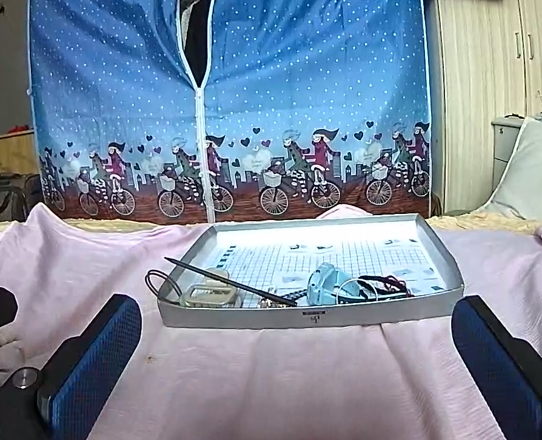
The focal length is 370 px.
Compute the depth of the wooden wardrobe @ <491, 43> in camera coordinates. Relative to the camera, the wooden wardrobe @ <491, 43> sits at a depth of 106.7 centimetres.
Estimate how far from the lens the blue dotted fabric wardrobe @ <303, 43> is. The photo places the blue dotted fabric wardrobe @ <303, 43> at a depth of 109.8 centimetres.
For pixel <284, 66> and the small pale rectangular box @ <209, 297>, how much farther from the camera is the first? The depth gap between the small pale rectangular box @ <209, 297> and the farther pixel <284, 66> is 68.7 centimetres.
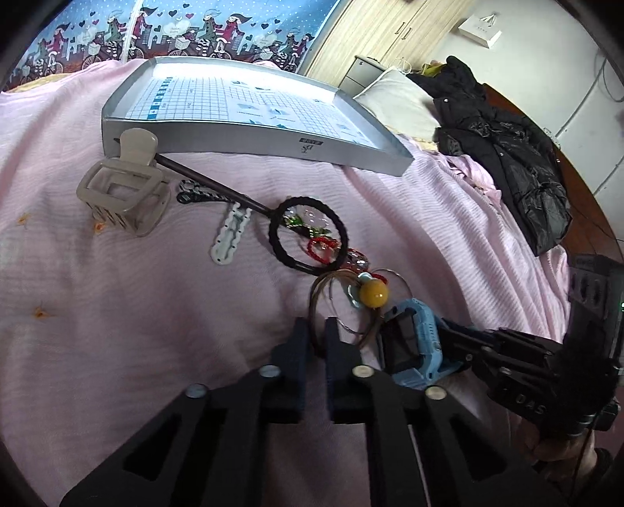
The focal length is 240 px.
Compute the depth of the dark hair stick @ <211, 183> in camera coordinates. Relative to the camera, the dark hair stick @ <211, 183> sits at a depth of 14.0 centimetres.
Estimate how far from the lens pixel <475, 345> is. The photo places pixel <475, 345> at a depth of 11.7 centimetres.
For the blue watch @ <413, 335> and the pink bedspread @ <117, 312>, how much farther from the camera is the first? The depth gap between the pink bedspread @ <117, 312> and the farther blue watch @ <413, 335> is 4.3 centimetres.
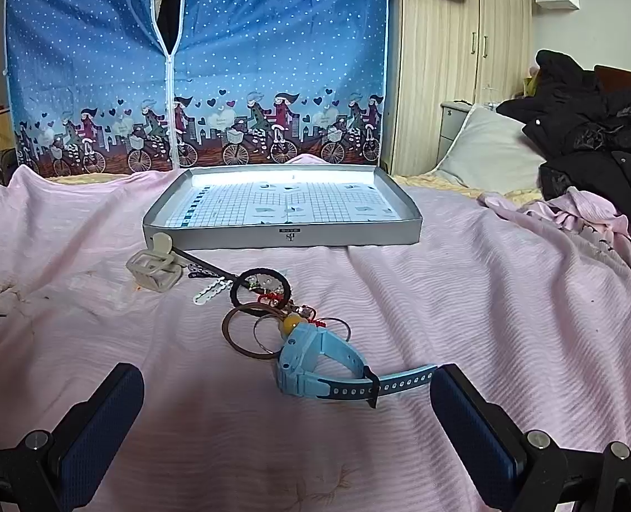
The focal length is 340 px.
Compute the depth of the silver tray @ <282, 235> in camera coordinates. Relative to the camera, the silver tray @ <282, 235> sits at a depth of 39.4 centimetres.
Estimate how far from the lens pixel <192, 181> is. The photo places pixel <192, 181> at a depth of 58.3 centimetres.
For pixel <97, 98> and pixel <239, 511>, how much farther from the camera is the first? The depth gap between pixel <239, 511> and the farther pixel <97, 98> is 82.7 centimetres.
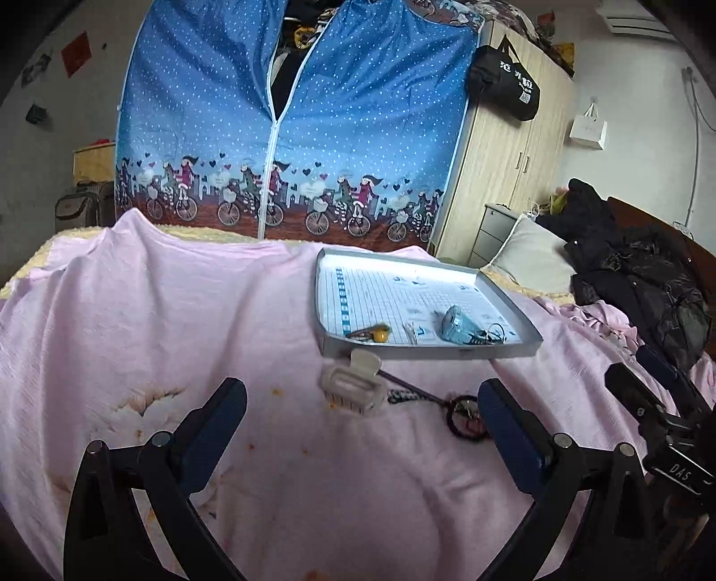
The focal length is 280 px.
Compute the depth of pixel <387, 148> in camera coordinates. Relative to the camera, pixel <387, 148> sits at a depth of 95.5 centimetres.
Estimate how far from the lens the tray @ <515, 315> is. The photo places the tray @ <515, 315> at a depth of 44.7 centimetres.
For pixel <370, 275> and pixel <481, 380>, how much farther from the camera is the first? The depth gap between pixel <481, 380> and the farther pixel <370, 275> is 17.5 centimetres.
